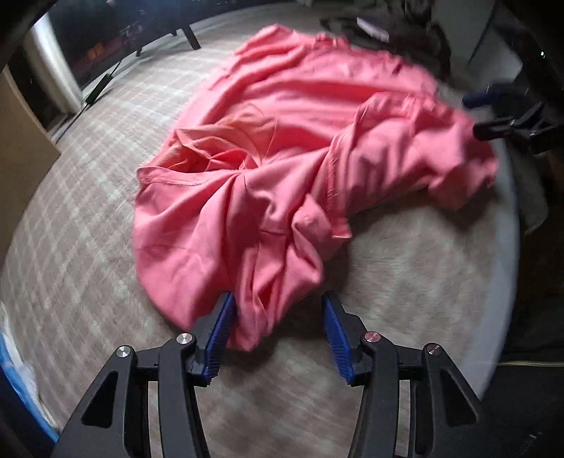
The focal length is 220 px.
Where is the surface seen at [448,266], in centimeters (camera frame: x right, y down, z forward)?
(14.6, 2.7, 14.4)

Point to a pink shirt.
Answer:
(282, 148)

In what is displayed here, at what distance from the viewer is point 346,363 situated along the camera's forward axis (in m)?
0.069

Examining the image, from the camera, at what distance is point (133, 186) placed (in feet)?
0.516

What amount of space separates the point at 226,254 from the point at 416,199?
0.537 ft

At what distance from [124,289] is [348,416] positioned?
0.621ft

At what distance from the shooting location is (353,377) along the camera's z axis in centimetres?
6.1

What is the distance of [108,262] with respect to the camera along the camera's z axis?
137 mm

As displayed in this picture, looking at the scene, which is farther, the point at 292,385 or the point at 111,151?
the point at 111,151

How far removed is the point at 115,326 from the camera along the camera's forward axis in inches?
4.77

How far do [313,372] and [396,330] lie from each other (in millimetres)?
66

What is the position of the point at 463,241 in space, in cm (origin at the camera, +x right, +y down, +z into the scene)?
(17.6, 0.5, 15.3)

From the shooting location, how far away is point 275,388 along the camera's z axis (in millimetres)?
115

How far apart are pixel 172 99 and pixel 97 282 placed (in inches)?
8.32

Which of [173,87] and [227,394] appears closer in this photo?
[227,394]

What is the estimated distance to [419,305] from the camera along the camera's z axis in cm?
13.4

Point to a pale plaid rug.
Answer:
(88, 197)

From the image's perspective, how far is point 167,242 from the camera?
0.398 feet
